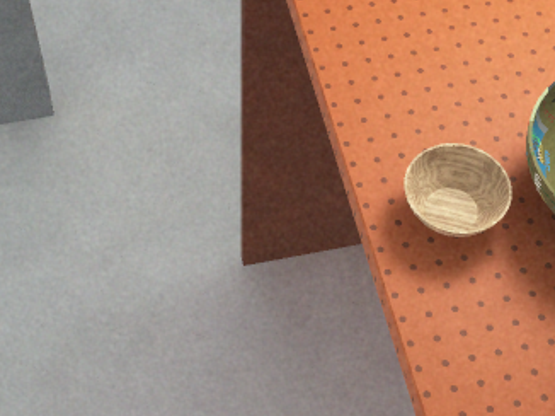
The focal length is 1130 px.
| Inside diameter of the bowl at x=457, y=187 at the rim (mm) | 95 mm |
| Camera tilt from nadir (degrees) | 32 deg |
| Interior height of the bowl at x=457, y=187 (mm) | 39 mm |
